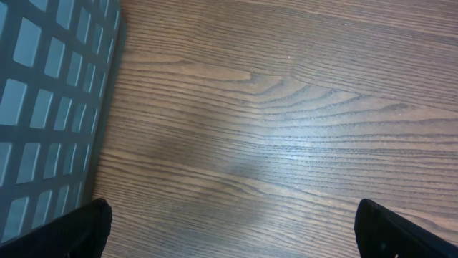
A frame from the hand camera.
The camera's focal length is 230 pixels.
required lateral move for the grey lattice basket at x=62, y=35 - left
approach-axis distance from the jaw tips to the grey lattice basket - 104mm
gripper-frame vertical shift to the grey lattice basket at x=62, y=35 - 60mm up
